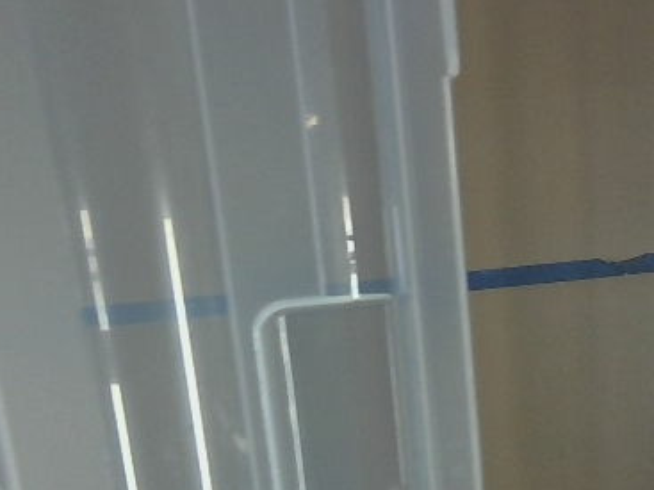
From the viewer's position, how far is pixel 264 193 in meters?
0.392

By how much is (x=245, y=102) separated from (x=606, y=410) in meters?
0.241

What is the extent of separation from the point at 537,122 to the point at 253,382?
18.7 centimetres

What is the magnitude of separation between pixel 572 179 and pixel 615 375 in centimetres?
10.5

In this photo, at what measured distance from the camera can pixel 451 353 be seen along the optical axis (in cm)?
21.1

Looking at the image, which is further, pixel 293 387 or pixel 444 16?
pixel 293 387

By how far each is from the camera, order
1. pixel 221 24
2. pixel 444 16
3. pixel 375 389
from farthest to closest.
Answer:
pixel 375 389 → pixel 221 24 → pixel 444 16

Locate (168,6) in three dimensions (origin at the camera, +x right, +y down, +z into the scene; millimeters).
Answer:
(-70, -105, 378)

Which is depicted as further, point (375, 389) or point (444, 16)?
point (375, 389)

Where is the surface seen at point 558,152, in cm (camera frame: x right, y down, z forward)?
(11.3, -4.5, 40.0)

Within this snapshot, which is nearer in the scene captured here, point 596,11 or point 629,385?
point 596,11

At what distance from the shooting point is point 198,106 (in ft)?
1.262

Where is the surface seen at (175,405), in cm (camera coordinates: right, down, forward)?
(-7.3, 7.8, 40.1)

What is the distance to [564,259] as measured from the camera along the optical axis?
1.336ft

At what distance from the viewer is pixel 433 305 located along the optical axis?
0.698ft

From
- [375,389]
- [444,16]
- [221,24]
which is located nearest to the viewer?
[444,16]

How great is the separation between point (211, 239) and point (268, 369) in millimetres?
69

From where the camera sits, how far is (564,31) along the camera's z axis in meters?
0.393

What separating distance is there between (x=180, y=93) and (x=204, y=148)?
0.086ft

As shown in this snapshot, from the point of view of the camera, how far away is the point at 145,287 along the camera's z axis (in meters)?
0.393

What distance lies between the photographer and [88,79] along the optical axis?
0.379 metres

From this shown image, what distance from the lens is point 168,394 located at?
40.0 cm

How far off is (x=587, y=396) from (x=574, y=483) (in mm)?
49
